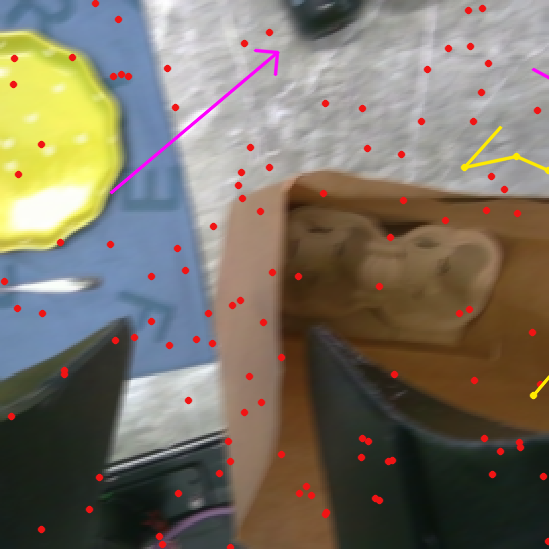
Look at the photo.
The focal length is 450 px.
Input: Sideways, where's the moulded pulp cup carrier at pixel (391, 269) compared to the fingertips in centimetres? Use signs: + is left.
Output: -14.7
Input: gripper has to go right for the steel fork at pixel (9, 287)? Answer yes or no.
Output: no
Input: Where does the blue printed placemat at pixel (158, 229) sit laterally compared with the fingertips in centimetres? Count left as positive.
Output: +7.1
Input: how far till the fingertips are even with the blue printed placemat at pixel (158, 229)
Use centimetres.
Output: 22.9
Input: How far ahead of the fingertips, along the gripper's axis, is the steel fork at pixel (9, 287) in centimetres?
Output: 18.0
